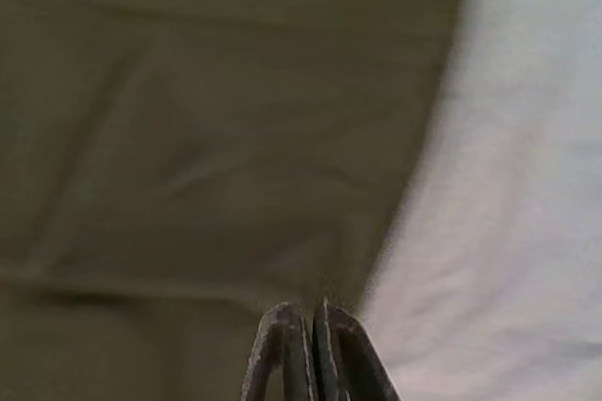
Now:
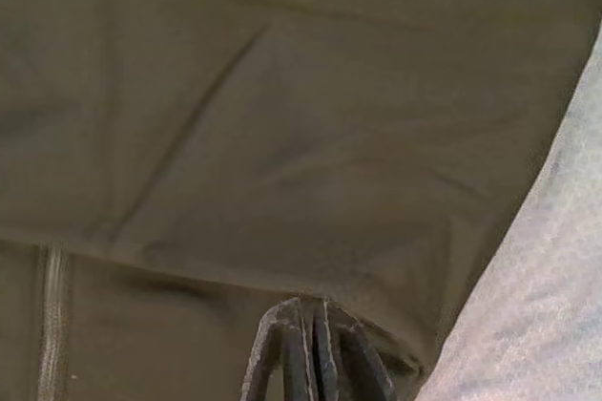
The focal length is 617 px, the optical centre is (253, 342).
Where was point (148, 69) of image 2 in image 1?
[34, 88]
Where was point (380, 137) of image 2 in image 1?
[269, 137]
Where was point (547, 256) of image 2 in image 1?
[447, 234]
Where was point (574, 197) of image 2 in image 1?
[467, 176]
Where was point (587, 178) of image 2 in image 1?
[477, 157]
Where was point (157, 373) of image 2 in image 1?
[83, 384]
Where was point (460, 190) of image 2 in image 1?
[351, 183]
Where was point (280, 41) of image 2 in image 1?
[161, 51]
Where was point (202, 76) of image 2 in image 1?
[89, 91]
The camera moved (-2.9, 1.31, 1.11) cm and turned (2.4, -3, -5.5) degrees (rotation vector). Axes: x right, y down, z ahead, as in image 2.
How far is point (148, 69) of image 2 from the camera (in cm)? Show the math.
Same point in image 1: (34, 88)
Lens distortion: small
Corrected for the turn = (34, 88) rotated by (-2.4, 3, 5.5) degrees = (96, 104)
Shift in x = 96 - 148 = -52 px
Pixels from centre = 96 - 253 = -157 px
Depth = (focal length · move right - pixels from centre · move ahead) / shift = (617 · (-2.9) - (-157) · 1.11) / (-52) = (-1789.3 - (-174.27)) / (-52) = -1615.03 / (-52) = 31.1 cm
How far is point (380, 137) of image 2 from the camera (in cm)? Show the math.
Same point in image 1: (269, 137)
Lens distortion: small
Corrected for the turn = (269, 137) rotated by (-2.4, 3, 5.5) degrees = (319, 169)
Shift in x = 319 - 380 = -61 px
Pixels from centre = 319 - 253 = 66 px
Depth = (focal length · move right - pixels from centre · move ahead) / shift = (617 · (-2.9) - 66 · 1.11) / (-61) = (-1789.3 - 73.26) / (-61) = -1862.56 / (-61) = 30.5 cm
